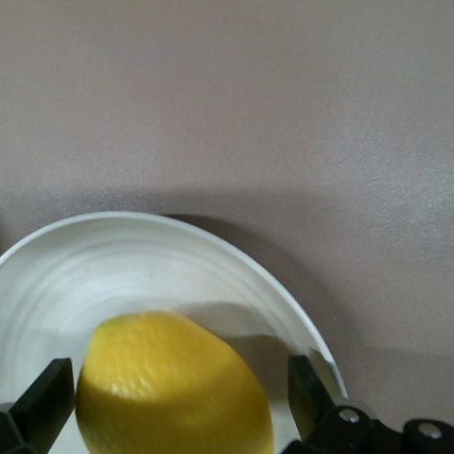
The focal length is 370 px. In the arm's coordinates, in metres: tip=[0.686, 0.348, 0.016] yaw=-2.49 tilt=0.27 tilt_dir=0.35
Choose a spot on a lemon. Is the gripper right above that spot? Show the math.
Lemon: pixel (173, 386)
Where the gripper would land: (181, 361)
Error right in the image ≈ 0.009 m, ignoring height (the point only appears left of the landing spot because of the viewpoint)
Error up in the image ≈ 0.007 m, ignoring height (the point only appears below the landing spot because of the viewpoint)
Image right, in the arm's axes = (cos(yaw), sin(yaw)) = (cos(-2.49), sin(-2.49)) = (-0.795, -0.606)
Image up, in the arm's axes = (-sin(yaw), cos(yaw)) = (0.606, -0.795)
Move = error right · image right + error up · image up = 0.009 · (-0.795, -0.606) + 0.007 · (0.606, -0.795) = (-0.003, -0.011) m
Goal = tip + move = (0.686, 0.348) + (-0.003, -0.011) = (0.683, 0.337) m
Distance to move = √((-0.003)² + (-0.011)²) = 0.011 m
Lined up (within 0.02 m)? 0.011 < 0.02, so yes
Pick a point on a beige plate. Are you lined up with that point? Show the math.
Beige plate: pixel (71, 274)
Where the gripper would land: (181, 361)
Error right in the image ≈ -0.059 m
Error up in the image ≈ 0.038 m
Image right, in the arm's axes = (cos(yaw), sin(yaw)) = (cos(-2.49), sin(-2.49)) = (-0.795, -0.606)
Image up, in the arm's axes = (-sin(yaw), cos(yaw)) = (0.606, -0.795)
Move = error right · image right + error up · image up = -0.059 · (-0.795, -0.606) + 0.038 · (0.606, -0.795) = (0.070, 0.006) m
Goal = tip + move = (0.686, 0.348) + (0.070, 0.006) = (0.756, 0.354) m
Distance to move = √(0.070² + 0.006²) = 0.070 m
Lined up (within 0.02 m)? 0.070 ≥ 0.02, so no
